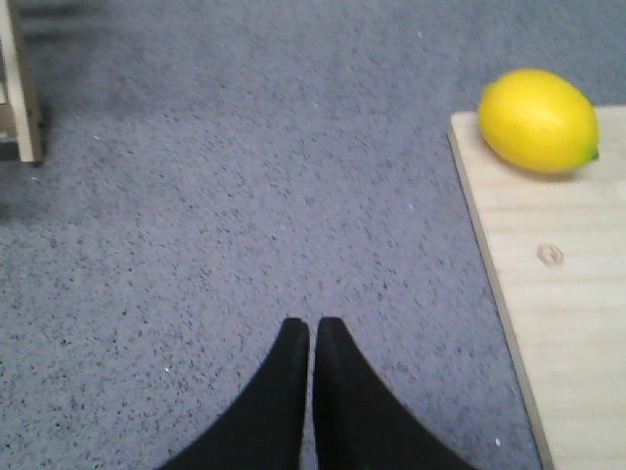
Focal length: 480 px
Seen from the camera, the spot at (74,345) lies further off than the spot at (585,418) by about 4.6 cm.
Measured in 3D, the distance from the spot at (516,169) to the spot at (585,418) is 18.0 cm.
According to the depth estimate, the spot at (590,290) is 31.6 cm from the camera.
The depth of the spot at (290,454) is 6.2 cm.
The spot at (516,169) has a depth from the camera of 37.3 cm.
